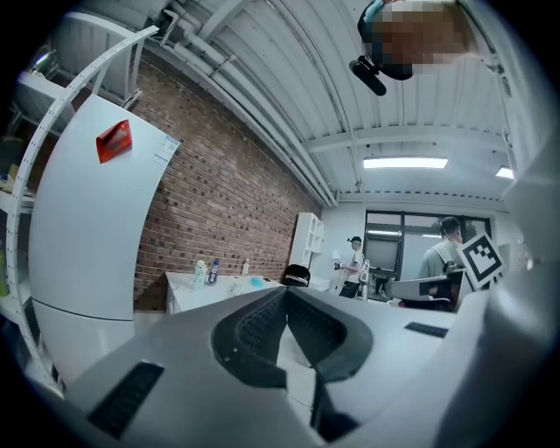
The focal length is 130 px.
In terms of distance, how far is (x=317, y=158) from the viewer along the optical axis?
2.306 metres

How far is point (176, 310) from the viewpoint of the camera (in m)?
0.591

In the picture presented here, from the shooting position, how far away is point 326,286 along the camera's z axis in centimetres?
220.2

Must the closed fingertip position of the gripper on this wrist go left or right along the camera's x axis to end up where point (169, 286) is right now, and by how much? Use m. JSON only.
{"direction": "left", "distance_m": 0.822}

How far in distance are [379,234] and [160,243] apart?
12.863ft

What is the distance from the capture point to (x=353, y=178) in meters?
2.621

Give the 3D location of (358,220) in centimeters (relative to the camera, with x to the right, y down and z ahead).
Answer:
(189.9, -6.9, 300.9)

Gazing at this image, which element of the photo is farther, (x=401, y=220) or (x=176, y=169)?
(x=401, y=220)

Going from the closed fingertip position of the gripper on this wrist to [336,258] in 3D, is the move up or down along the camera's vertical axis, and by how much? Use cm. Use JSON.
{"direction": "down", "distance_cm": 76.0}

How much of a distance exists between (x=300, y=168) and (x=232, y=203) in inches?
53.88

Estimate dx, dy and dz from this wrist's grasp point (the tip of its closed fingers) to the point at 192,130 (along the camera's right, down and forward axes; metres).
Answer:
(-0.831, -0.920, 0.837)

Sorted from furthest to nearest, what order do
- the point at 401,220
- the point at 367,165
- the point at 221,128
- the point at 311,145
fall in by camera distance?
1. the point at 401,220
2. the point at 311,145
3. the point at 367,165
4. the point at 221,128

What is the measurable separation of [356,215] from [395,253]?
51.99 inches

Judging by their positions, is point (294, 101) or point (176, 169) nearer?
point (176, 169)

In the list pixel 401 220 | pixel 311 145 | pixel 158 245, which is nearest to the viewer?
pixel 158 245

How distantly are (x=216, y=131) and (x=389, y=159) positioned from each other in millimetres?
2098

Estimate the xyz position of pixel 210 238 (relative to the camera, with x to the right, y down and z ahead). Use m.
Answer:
(-0.701, 0.146, 1.214)

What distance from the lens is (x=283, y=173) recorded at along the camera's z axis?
2093 millimetres

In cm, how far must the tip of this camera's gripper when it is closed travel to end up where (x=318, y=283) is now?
215.8

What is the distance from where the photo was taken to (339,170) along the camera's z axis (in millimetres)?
2465

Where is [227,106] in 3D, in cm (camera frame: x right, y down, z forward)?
(-61.6, -135.6, 116.8)

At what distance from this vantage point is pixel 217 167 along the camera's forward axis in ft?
3.975

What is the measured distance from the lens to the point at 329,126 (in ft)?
5.201

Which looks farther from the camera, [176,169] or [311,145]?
[311,145]

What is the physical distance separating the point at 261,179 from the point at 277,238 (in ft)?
3.042

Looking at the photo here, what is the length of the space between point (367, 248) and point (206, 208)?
344.0 cm

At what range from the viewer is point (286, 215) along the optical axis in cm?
224.1
